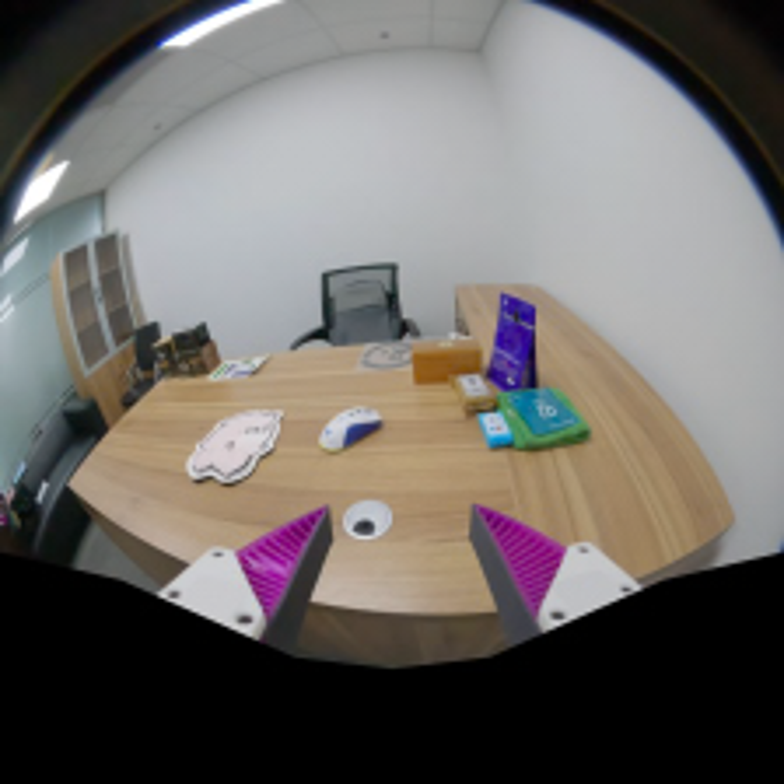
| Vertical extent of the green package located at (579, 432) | 3 cm |
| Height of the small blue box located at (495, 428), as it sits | 2 cm |
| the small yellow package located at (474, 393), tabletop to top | 3 cm |
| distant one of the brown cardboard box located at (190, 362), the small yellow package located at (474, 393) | the brown cardboard box |
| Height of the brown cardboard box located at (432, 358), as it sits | 8 cm |
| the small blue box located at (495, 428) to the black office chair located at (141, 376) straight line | 326 cm |
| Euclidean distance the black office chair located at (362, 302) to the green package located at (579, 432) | 128 cm |
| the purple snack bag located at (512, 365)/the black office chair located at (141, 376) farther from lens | the black office chair |
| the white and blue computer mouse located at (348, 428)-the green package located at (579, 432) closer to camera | the green package |
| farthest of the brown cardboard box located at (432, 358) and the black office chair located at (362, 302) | the black office chair |
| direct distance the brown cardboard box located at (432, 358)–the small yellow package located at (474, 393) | 14 cm |
